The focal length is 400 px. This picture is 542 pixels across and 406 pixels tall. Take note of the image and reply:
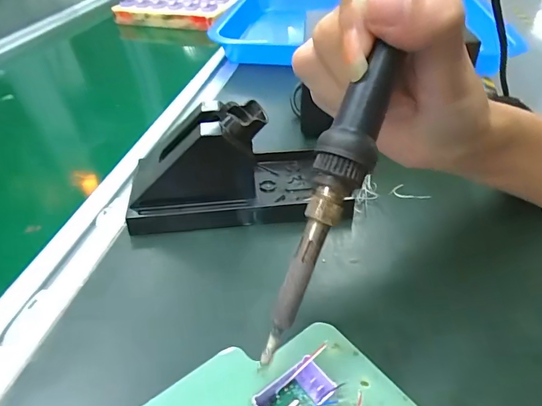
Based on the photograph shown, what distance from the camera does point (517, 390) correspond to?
0.192 meters

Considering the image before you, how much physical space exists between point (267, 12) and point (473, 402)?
0.660 m

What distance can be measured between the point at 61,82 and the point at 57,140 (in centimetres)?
16.4

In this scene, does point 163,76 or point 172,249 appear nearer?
point 172,249

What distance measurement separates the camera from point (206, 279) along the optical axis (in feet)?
0.822

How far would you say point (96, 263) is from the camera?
25.7 cm

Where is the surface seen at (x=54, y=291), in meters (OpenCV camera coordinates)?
(-0.133, 0.055, 0.244)

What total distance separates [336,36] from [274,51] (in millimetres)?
351

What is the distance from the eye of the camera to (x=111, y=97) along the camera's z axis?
3.494 ft

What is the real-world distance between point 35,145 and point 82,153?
0.123 meters

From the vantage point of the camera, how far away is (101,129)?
1120mm

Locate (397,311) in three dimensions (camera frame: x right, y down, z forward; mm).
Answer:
(76, 65, 239)

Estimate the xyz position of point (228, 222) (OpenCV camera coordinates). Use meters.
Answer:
(-0.030, 0.014, 0.283)

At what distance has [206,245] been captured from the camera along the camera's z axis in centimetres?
27.0

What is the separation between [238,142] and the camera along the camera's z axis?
0.259 meters

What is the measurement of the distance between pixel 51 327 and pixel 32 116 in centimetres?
94.3

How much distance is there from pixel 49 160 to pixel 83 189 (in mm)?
130

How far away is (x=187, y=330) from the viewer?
22.8 centimetres

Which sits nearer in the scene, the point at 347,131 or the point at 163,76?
the point at 347,131

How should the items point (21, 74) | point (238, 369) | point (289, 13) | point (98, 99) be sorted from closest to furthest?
point (238, 369) < point (289, 13) < point (21, 74) < point (98, 99)

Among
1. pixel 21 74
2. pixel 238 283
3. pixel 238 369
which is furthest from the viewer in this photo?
pixel 21 74

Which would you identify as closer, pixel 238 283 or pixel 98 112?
pixel 238 283

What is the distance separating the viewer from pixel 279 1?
67.5 cm
